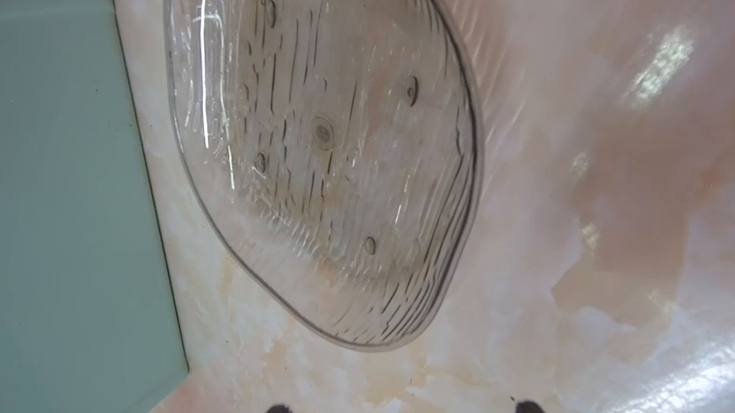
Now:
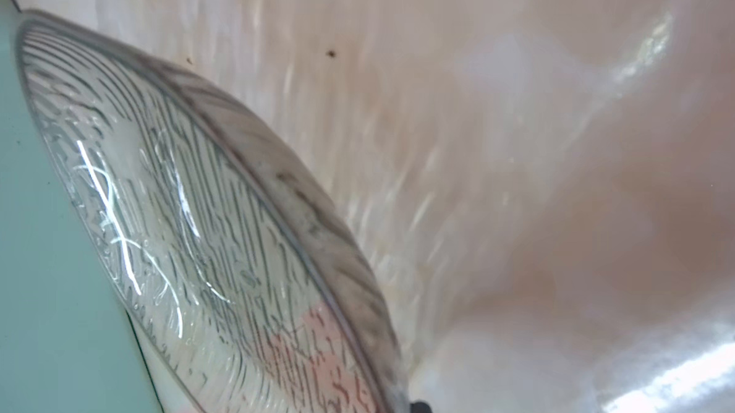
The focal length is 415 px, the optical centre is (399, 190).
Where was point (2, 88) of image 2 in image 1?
[89, 42]
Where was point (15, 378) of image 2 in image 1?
[71, 305]
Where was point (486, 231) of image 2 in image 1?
[499, 107]
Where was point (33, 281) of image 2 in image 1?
[94, 217]
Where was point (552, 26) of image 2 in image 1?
out of view
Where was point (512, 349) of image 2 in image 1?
[517, 209]
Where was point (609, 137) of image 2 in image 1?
[587, 14]
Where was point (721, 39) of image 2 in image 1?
out of view
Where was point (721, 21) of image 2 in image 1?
out of view
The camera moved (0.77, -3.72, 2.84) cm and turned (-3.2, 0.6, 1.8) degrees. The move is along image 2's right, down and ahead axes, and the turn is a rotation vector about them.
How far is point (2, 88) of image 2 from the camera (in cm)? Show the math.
Same point in image 1: (89, 42)
Lens distortion: small, but non-square pixels can throw off triangulation
Depth ≈ 18.3 cm
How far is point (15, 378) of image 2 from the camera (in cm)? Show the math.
Same point in image 1: (71, 305)
Lens distortion: small, but non-square pixels can throw off triangulation
Depth ≈ 22.1 cm
